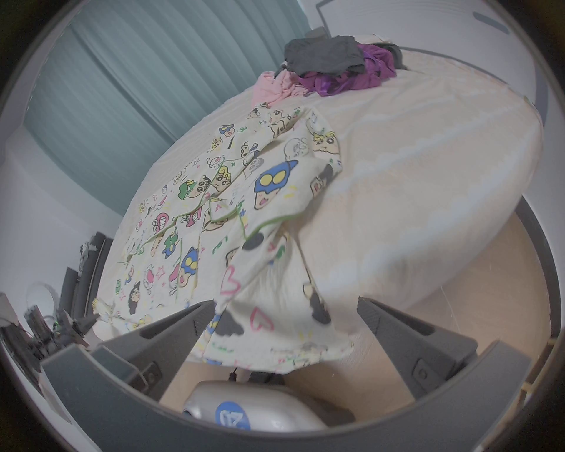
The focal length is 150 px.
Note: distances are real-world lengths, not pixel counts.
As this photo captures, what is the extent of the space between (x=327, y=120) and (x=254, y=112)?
0.20 metres

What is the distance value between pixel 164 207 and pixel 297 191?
1.054 feet

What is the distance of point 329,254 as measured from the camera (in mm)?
113

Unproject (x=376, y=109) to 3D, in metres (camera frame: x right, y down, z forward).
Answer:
(0.144, -0.178, 0.172)

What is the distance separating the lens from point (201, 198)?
0.795 feet

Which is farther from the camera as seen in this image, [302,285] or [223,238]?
[223,238]

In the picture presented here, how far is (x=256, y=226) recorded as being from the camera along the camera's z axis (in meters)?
0.11

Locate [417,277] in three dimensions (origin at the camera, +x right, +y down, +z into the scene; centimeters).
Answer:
(9.9, 3.7, 8.6)

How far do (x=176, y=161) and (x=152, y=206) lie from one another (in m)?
0.27

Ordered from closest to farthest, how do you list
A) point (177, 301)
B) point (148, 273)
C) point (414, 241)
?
point (414, 241) < point (177, 301) < point (148, 273)

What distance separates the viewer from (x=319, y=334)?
0.10 meters

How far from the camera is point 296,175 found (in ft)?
0.40

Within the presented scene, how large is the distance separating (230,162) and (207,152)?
0.557ft

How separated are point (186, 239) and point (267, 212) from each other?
0.15 metres

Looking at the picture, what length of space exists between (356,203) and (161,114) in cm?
183.2

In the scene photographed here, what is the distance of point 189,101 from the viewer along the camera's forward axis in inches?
39.96

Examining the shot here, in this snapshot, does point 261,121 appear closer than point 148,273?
No

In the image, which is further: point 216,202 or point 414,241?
point 216,202

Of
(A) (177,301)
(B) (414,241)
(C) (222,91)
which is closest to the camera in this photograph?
(B) (414,241)

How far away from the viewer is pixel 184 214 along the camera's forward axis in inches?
9.09

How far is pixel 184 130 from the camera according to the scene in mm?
1199

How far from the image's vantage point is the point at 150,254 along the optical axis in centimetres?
23.2

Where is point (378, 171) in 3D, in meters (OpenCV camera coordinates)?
(0.093, -0.053, 0.126)
